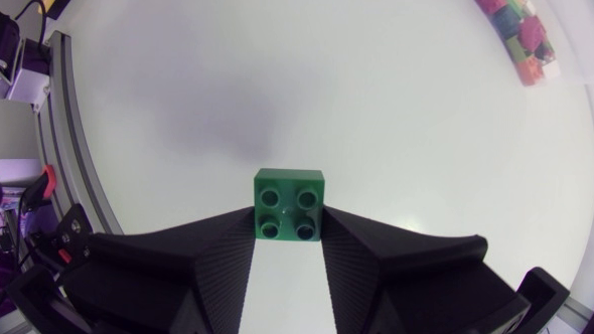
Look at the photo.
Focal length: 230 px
1. I want to know how far the green brick seen at (289, 203) is from the table seen at (279, 72). Roughly is fine.
Approximately 12 cm.
2. What's the camera depth reading for the green brick seen at (289, 203)? Roughly is fine.
Approximately 10 cm.
3. What depth would a depth sensor at the camera report for the table seen at (279, 72)? Roughly is fine.
Approximately 17 cm.
